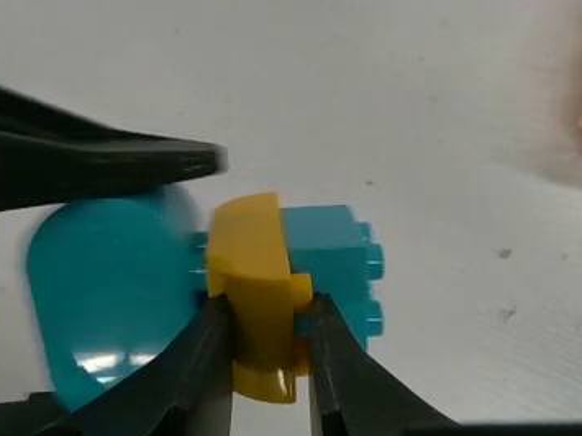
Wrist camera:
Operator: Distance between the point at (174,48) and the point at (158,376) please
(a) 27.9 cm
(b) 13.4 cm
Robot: a
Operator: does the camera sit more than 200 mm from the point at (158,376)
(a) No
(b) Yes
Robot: a
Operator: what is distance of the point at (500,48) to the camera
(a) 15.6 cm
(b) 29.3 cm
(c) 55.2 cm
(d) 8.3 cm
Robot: b
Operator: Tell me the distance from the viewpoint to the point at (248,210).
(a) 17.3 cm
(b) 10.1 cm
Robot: a
